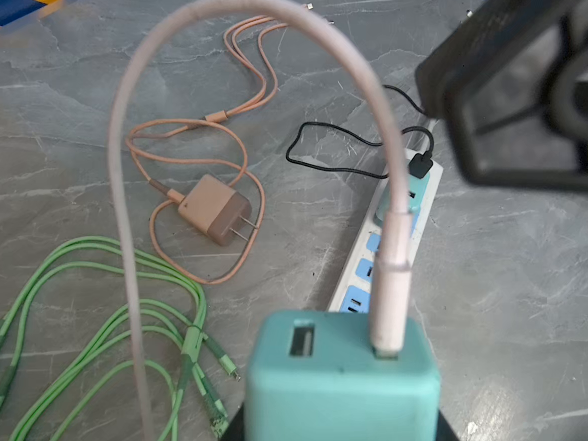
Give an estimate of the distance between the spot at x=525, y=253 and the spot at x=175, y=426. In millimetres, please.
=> Approximately 332 mm.
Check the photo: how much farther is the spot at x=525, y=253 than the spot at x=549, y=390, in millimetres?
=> Approximately 49 mm.
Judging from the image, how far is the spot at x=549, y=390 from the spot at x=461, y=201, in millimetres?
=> Approximately 174 mm.
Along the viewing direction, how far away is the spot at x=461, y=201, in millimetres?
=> Approximately 329 mm.
